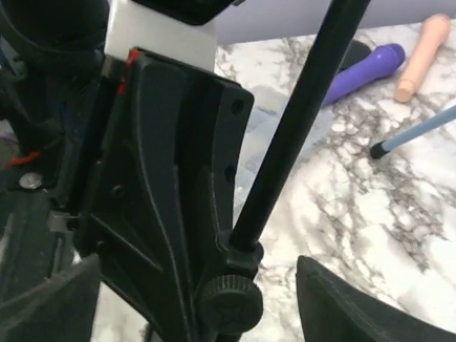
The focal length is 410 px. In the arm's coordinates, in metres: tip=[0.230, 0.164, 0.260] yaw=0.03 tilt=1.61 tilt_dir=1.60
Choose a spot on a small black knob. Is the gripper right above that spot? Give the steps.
Small black knob: at (232, 303)
Spot straight below the gripper: (201, 278)
Gap right in the picture ≈ 0.011 m
Gap up in the picture ≈ -0.017 m
Picture right, in the arm's axes = (cos(yaw), sin(yaw)) = (cos(0.03), sin(0.03)) = (1.000, 0.030)
Picture up, in the arm's axes = (-sin(yaw), cos(yaw)) = (-0.030, 1.000)
Move = gap right × picture right + gap up × picture up = 0.011 × (1.000, 0.030) + (-0.017) × (-0.030, 1.000) = (0.012, -0.017) m
New position = tip + move = (0.230, 0.164) + (0.012, -0.017) = (0.242, 0.147) m
Length of the move = √(0.012² + (-0.017)²) = 0.021 m
Lined up (within 0.02 m)? 0.021 ≥ 0.02, so no
